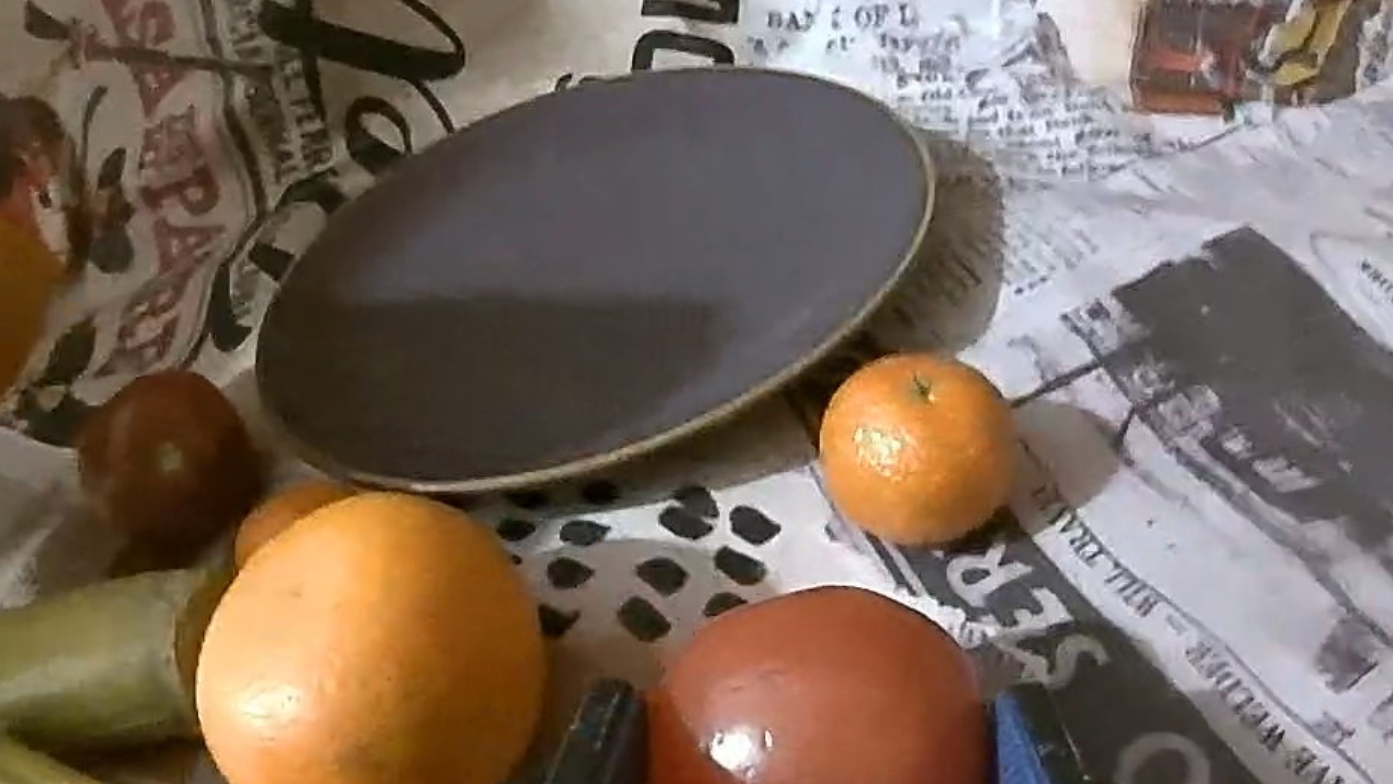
With the origin at the dark red fruit at pixel 167,442 and x increasing to the left in the image, is the small mandarin at pixel 918,450's x coordinate negative or positive?
Answer: negative
An instruction says 'move ___ from the dark red fruit at pixel 167,442 to reach the small mandarin at pixel 918,450' in the camera's view. Which word would make it wrong, right or left?
Answer: left
Sorting objects by depth in ascending order, with depth measured from the camera, which comes last, the red tomato at pixel 820,756 or the small mandarin at pixel 918,450?
Answer: the small mandarin
Picture a shutter sliding down over the image from the top. Which gets covered first: the dark red fruit at pixel 167,442 or the red tomato at pixel 820,756?
Answer: the dark red fruit
